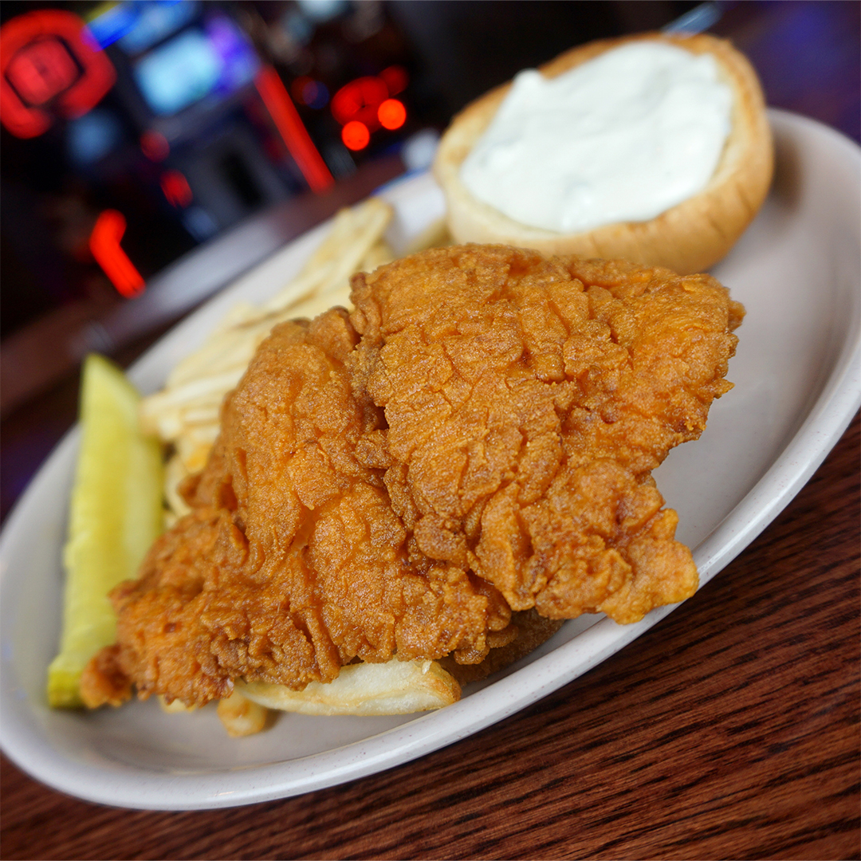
| real length of the white creamy sauce at 603,140 | 8.2 cm. |
| width of the pickle spear at 104,520 | 2.9 cm. |
| max dimension of the sandwich bun at 656,235 | 9.3 cm. |
| the pickle spear at 104,520 or the fried chicken fillet at 433,473 farther away | The pickle spear. |
| object length the fried chicken fillet at 433,473 | 17.1 cm. |
